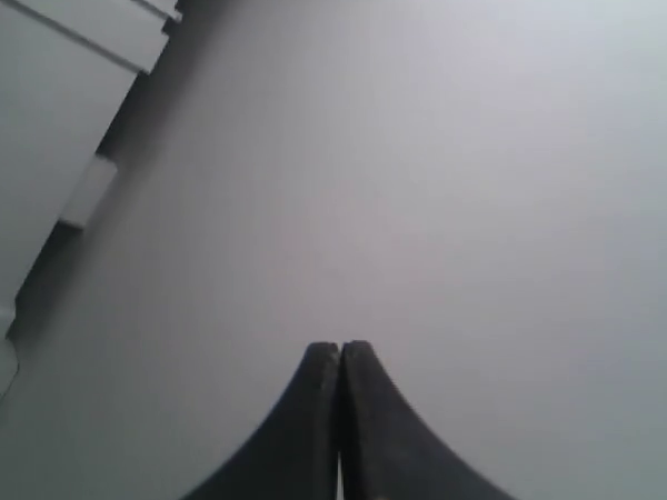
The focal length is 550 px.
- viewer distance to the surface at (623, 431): 25.6in
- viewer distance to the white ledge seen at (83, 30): 72.2in
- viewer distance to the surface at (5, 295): 89.2in
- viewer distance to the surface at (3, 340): 92.2in
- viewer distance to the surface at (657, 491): 24.2in
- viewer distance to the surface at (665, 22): 28.9in
